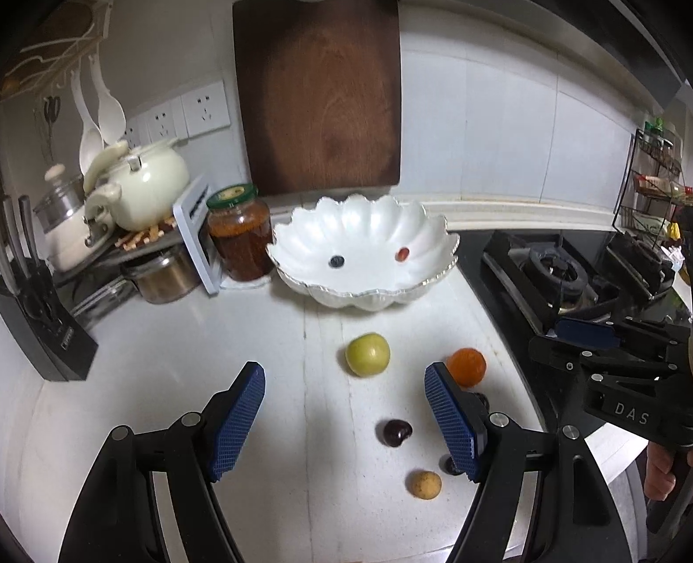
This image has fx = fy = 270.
**Question:** How far does the camera sit from the green fruit located at (368, 354)?
**Answer:** 10.5 inches

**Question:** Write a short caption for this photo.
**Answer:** Gripper over fruit on a kitchen counter

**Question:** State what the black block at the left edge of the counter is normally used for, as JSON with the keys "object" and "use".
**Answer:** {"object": "knife block", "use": "storing kitchen knives"}

**Question:** please estimate depth for the wooden board located at (319, 93)
**Answer:** 14.2 inches

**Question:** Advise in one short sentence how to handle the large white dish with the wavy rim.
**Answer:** Grip it gently and keep it level so its contents don't roll out.

